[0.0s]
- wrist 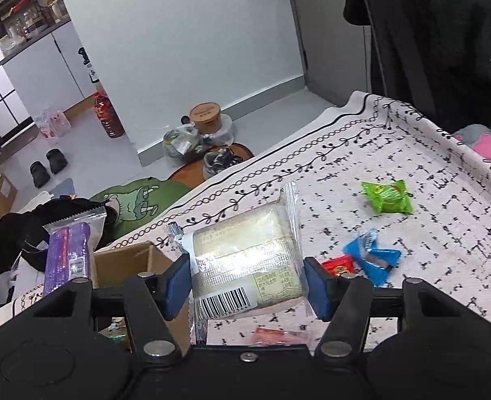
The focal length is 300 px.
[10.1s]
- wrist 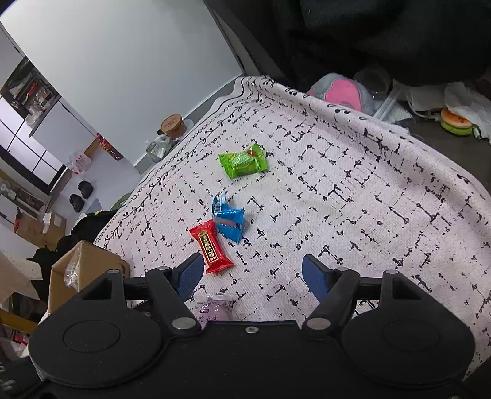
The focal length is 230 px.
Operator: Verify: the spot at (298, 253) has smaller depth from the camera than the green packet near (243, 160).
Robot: Yep.
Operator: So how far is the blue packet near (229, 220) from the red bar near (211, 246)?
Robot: 3.8 cm.
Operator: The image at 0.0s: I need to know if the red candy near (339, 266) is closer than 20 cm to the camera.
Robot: Nope.
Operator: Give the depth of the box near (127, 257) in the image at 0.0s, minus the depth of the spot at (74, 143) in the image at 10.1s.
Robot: -151.5 cm.
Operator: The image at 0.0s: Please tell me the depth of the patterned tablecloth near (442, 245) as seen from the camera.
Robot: 27.8 cm.
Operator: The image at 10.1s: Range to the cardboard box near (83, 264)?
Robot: 24.4 cm.
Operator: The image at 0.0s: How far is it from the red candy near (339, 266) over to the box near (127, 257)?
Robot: 21.8 cm.
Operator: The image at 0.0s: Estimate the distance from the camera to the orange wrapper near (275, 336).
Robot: 26.6 cm.
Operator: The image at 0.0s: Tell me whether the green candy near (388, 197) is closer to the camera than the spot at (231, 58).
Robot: Yep.
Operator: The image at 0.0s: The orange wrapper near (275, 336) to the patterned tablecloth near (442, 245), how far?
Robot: 20.3 cm.
